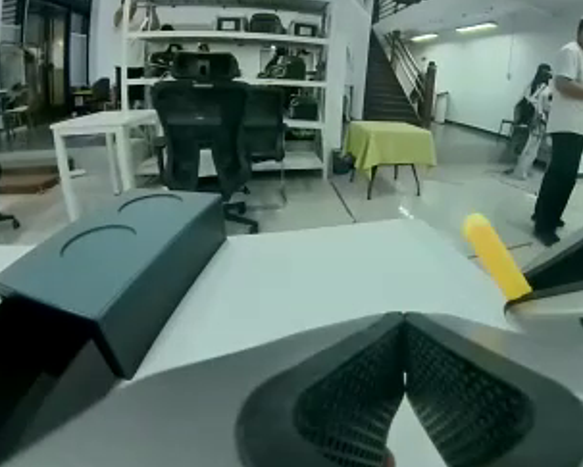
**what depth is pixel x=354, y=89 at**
The camera is 5.124 meters from pixel x=354, y=89.

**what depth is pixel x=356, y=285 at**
The camera is 0.346 meters from pixel x=356, y=285.

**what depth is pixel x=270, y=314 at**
The camera is 0.318 meters from pixel x=270, y=314.

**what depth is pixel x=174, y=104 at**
The camera is 1.483 meters from pixel x=174, y=104.

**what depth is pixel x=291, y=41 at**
The camera is 2.525 meters from pixel x=291, y=41.

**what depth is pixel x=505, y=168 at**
The camera is 3.586 meters from pixel x=505, y=168.

